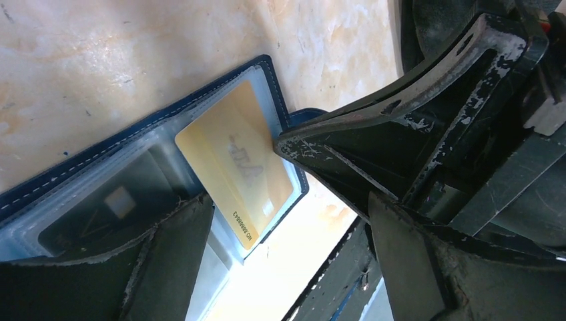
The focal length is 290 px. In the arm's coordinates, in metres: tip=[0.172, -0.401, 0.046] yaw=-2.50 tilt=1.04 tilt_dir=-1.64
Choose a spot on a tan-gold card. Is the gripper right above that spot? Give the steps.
Tan-gold card: pixel (223, 142)
Where the gripper would land: (254, 189)
Error right in the image ≈ -0.021 m
Error up in the image ≈ 0.028 m
Image right, in the arm's axes = (cos(yaw), sin(yaw)) = (cos(-2.50), sin(-2.50)) = (-0.801, -0.598)
Image up, in the arm's axes = (-sin(yaw), cos(yaw)) = (0.598, -0.801)
Move = error right × image right + error up × image up = -0.021 × (-0.801, -0.598) + 0.028 × (0.598, -0.801) = (0.034, -0.010) m
Target = tip + move = (0.172, -0.401) + (0.034, -0.010) = (0.206, -0.411) m
Length of the move = √(0.034² + (-0.010)²) = 0.035 m
Lined up (within 0.02 m)? 0.035 ≥ 0.02, so no
